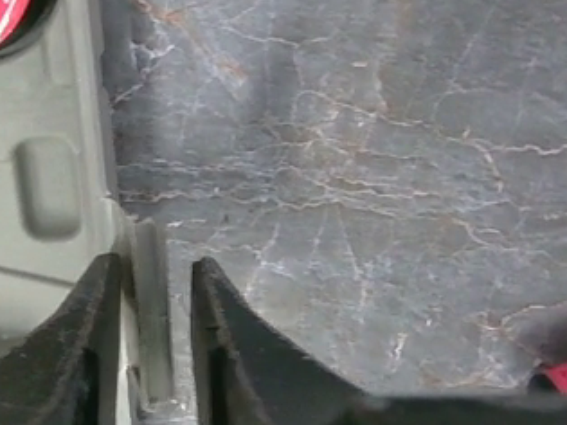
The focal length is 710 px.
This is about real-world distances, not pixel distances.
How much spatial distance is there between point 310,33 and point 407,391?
0.318 ft

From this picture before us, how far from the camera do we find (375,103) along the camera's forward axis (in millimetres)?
168

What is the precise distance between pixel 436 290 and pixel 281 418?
120mm

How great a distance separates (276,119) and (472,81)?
4.5 centimetres

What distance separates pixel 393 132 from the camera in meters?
0.171

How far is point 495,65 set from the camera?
167 mm

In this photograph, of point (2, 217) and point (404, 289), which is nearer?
point (2, 217)

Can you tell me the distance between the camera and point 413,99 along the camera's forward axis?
0.553ft

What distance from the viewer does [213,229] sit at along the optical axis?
6.93 inches

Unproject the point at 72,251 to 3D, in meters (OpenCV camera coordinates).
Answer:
(-0.050, 0.009, 0.165)

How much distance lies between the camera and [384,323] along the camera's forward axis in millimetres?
187

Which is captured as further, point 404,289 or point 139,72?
point 404,289

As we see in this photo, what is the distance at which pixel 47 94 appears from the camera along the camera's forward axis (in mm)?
155

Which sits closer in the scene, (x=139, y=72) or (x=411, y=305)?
(x=139, y=72)

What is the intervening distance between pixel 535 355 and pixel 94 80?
13.0 centimetres

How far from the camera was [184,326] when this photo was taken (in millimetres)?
186

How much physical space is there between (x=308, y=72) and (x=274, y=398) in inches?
3.98

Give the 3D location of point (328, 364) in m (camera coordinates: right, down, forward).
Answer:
(0.011, 0.040, 0.191)

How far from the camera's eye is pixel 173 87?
16.4cm

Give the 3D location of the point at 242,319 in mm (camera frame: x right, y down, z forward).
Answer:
(-6, 16, 109)

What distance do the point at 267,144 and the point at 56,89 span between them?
5.1cm
